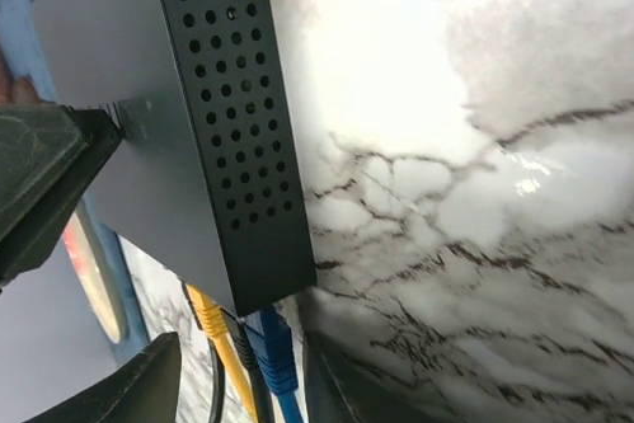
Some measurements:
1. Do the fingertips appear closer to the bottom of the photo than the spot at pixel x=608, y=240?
yes
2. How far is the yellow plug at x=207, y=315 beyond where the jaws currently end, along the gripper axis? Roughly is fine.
3 cm
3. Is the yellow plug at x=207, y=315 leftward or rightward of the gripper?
left
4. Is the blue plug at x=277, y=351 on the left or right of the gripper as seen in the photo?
right
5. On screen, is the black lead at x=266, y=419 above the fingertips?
no
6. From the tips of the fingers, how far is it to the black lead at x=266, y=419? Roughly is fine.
4 cm
